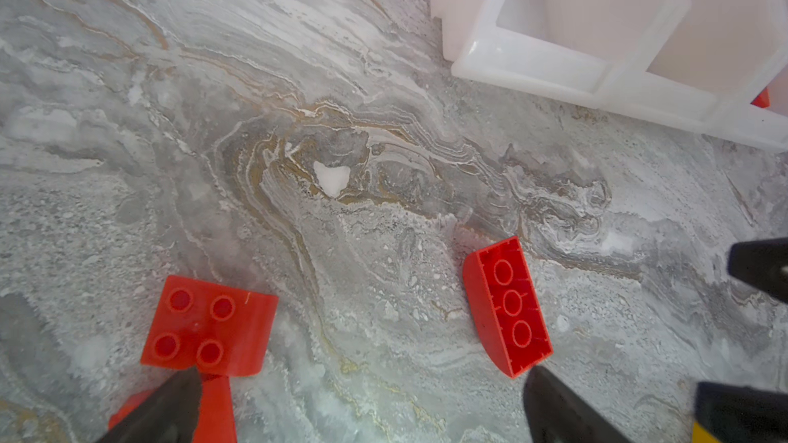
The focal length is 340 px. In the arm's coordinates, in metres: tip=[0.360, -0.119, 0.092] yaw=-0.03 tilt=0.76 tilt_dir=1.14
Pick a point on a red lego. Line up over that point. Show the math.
Red lego: at (215, 435)
Spot straight below the gripper: (300, 337)
Error right in the image ≈ -0.036 m
Error up in the image ≈ -0.030 m
Image right, in the arm's axes = (cos(yaw), sin(yaw)) = (cos(-0.03), sin(-0.03)) = (1.000, -0.030)
Image up, in the arm's axes = (-sin(yaw), cos(yaw)) = (0.030, 1.000)
Move = error right · image right + error up · image up = -0.036 · (1.000, -0.030) + (-0.030) · (0.030, 1.000) = (-0.037, -0.029) m
Target = tip + move = (0.360, -0.119) + (-0.037, -0.029) = (0.323, -0.148) m
Length of the move = √((-0.037)² + (-0.029)²) = 0.047 m
Lined up already (within 0.02 m)? 0.047 ≥ 0.02, so no
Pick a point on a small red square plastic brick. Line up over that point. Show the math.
Small red square plastic brick: at (502, 298)
Spot straight below the gripper: (300, 337)
Error right in the image ≈ 0.108 m
Error up in the image ≈ 0.015 m
Image right, in the arm's axes = (cos(yaw), sin(yaw)) = (cos(-0.03), sin(-0.03)) = (1.000, -0.030)
Image up, in the arm's axes = (-sin(yaw), cos(yaw)) = (0.030, 1.000)
Move = error right · image right + error up · image up = 0.108 · (1.000, -0.030) + 0.015 · (0.030, 1.000) = (0.108, 0.012) m
Target = tip + move = (0.360, -0.119) + (0.108, 0.012) = (0.468, -0.107) m
Length of the move = √(0.108² + 0.012²) = 0.109 m
Lined up already (within 0.02 m)? 0.109 ≥ 0.02, so no
